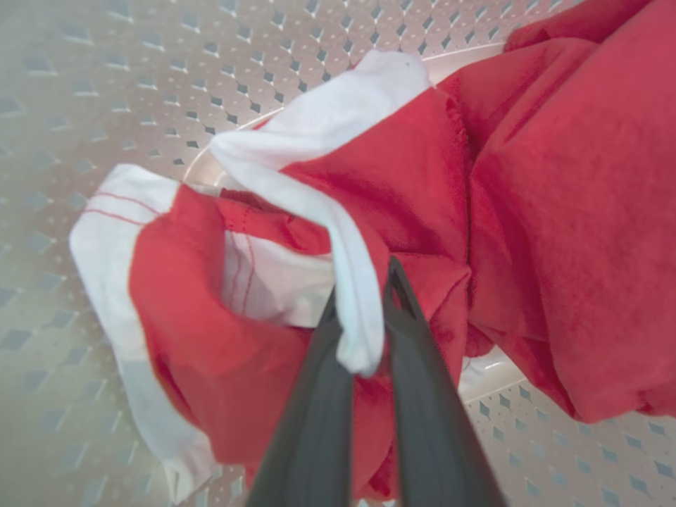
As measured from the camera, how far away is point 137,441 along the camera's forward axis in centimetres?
13.5

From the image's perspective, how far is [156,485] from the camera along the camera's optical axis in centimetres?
13.7

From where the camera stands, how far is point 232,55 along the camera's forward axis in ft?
0.38

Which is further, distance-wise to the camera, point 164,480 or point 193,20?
point 164,480

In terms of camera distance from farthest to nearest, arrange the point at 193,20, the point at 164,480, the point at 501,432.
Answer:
1. the point at 501,432
2. the point at 164,480
3. the point at 193,20

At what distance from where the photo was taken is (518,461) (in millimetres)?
157

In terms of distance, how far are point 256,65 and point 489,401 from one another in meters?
0.20

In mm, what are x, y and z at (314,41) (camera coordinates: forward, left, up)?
(122, 8, 76)

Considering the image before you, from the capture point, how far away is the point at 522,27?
0.14 m

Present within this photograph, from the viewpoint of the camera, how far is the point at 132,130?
12.3 centimetres

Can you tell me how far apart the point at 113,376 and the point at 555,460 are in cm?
19.1

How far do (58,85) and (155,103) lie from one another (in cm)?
3.1

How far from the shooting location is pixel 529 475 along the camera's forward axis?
0.15m

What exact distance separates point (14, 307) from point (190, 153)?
0.08 metres

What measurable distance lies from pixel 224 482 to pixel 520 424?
0.15 meters

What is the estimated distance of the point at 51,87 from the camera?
0.09 m

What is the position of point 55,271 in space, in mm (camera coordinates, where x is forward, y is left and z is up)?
(120, 91, -6)

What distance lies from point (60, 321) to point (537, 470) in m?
0.20

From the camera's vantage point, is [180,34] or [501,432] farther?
[501,432]

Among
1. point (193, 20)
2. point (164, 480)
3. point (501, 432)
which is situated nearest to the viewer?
point (193, 20)

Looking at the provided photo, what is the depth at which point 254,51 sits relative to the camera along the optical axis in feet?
0.38

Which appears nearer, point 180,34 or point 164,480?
point 180,34

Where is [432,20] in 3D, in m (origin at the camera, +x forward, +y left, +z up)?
(0.131, -0.038, 0.094)
